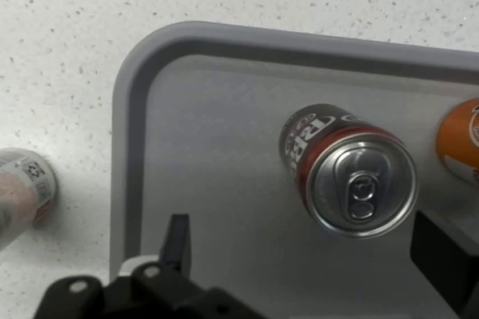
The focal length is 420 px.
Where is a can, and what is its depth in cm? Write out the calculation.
Position in the image: (347, 160)
Edges: (299, 192), (401, 142)
Size in pixels = √((401 - 299)² + (192 - 142)²) = 114 px
Real size ≈ 5.3 cm
Depth = focal length × real size / size in pixels = 420 × 5.3 / 114 = 19.5 cm
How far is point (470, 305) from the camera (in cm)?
9.3
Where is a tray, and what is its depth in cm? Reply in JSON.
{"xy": [216, 79], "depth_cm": 29.0}
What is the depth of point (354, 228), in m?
0.207
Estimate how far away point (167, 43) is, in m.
0.279
